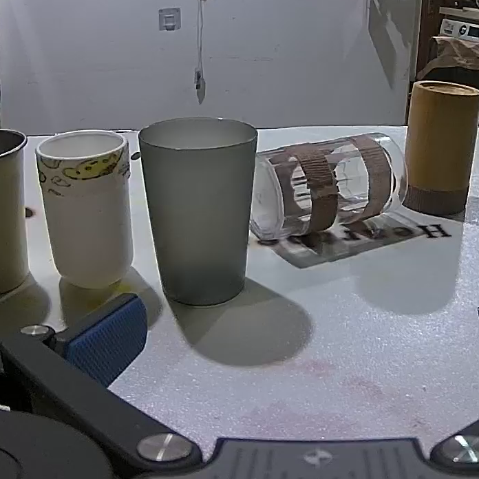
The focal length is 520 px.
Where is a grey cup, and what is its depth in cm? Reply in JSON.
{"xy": [198, 210], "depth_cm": 30.7}
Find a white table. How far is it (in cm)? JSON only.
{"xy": [386, 323], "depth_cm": 32.6}
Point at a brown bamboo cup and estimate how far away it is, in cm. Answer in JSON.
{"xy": [442, 145], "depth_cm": 47.6}
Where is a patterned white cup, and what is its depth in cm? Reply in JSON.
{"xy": [84, 208], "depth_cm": 30.4}
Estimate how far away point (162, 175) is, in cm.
29.7
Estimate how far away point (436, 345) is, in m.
0.305
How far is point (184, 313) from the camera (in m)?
0.323
